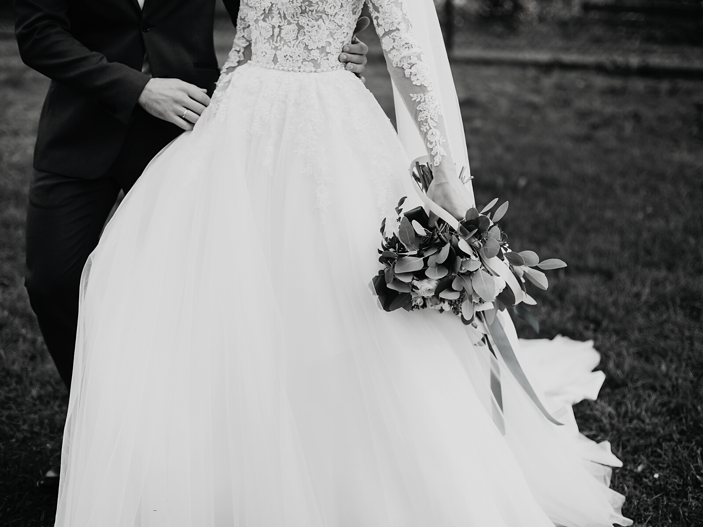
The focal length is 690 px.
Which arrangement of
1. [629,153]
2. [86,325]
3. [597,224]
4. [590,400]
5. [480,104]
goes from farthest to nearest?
[480,104] → [629,153] → [597,224] → [590,400] → [86,325]

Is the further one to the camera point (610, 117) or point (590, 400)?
point (610, 117)

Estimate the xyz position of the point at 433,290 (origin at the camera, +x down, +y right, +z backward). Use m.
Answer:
(0.08, 0.24, -2.00)

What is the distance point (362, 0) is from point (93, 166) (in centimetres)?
111

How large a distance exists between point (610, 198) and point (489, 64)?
15.8 feet

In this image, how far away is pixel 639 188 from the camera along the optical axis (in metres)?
5.55

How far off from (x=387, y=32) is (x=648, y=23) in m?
9.32

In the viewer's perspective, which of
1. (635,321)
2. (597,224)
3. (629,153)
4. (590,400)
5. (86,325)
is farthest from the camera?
(629,153)

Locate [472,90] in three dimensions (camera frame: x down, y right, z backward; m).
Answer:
(-2.09, 1.46, -8.37)

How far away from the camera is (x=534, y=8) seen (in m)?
11.6

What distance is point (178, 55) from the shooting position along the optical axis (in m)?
2.50

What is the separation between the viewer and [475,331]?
2.34 metres

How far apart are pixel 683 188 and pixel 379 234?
4195mm

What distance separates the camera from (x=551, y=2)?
11419 mm

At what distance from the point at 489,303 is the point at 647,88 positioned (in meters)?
7.48

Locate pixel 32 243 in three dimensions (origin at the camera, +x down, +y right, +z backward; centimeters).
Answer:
(-7, -113, -245)

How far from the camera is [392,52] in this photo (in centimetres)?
222

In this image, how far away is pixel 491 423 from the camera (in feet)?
7.18

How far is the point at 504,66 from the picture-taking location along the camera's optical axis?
9634mm

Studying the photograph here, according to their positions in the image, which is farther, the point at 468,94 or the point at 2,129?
the point at 468,94

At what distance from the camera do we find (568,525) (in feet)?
7.78

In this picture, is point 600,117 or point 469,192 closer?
point 469,192

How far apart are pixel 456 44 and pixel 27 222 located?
30.4 ft
